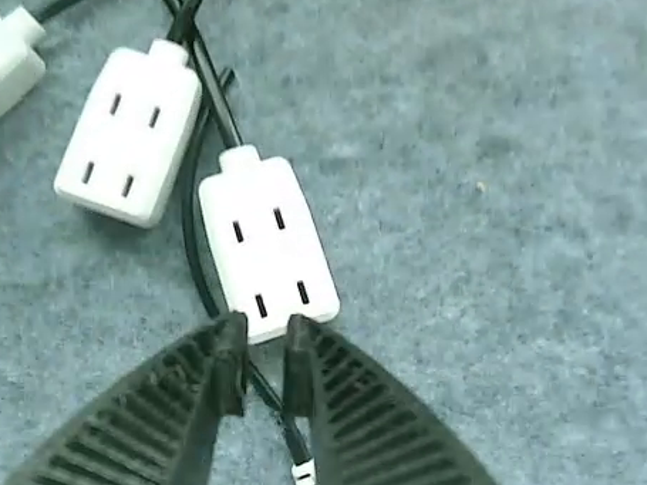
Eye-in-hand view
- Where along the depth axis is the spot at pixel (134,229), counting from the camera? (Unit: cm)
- About 19.8 cm
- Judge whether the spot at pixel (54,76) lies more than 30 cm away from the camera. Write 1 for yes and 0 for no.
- 0
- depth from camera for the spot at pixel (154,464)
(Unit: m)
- About 0.088 m
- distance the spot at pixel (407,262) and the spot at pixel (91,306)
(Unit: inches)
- About 3.8 in
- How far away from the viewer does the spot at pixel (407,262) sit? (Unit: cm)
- About 19.6 cm
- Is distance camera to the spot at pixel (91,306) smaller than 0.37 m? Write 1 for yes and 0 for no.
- 1
